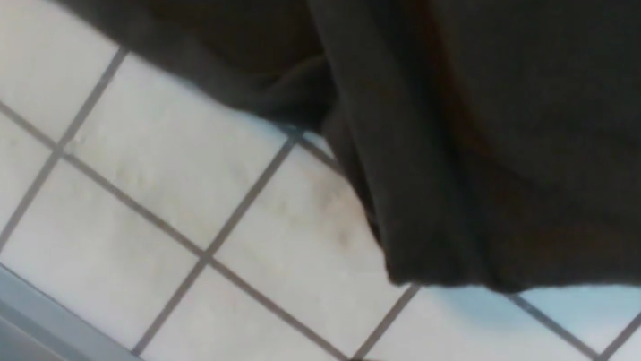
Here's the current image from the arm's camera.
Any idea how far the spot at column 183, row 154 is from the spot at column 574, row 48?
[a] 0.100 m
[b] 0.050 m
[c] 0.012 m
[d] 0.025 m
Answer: [a]
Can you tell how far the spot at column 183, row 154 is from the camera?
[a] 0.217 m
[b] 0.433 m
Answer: [a]
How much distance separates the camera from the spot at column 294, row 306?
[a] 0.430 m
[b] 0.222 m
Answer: [b]
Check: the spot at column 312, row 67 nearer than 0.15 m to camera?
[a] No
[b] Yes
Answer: [a]
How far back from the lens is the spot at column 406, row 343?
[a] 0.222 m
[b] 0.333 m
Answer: [a]
